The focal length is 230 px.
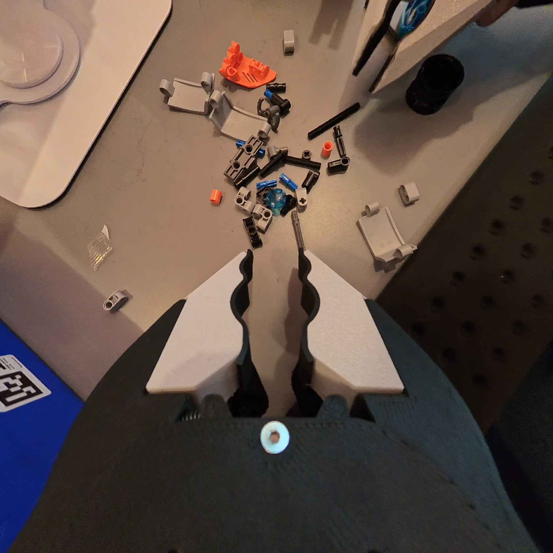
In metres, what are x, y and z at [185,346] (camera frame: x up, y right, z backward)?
(-0.022, -0.029, -0.074)

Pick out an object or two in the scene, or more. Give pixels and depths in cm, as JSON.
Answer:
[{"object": "blue dome", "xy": [276, 200], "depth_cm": 17.4}, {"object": "blue box", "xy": [24, 419], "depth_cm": 13.3}, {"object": "black tyre", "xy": [433, 86], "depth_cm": 16.7}, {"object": "grey axle", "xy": [298, 228], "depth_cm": 17.4}, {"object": "grey table", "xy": [149, 185], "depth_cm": 18.7}, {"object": "orange panel", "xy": [245, 72], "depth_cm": 19.1}]

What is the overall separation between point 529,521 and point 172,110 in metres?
0.371

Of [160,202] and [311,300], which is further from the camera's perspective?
[160,202]

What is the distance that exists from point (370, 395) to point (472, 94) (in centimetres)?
24.9

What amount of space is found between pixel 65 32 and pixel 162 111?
10.6 cm

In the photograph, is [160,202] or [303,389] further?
[160,202]

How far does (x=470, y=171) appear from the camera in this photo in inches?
6.99

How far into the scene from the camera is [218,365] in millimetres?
68

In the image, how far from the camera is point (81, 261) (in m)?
0.183

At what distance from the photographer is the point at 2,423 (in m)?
0.123

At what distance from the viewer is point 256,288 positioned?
0.176 metres

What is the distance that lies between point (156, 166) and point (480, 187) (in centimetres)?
24.2

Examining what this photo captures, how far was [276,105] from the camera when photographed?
18.1cm

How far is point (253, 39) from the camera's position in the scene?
196 millimetres

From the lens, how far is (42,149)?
0.622ft

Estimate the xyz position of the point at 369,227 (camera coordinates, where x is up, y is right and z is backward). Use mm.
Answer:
(37, 69, -174)
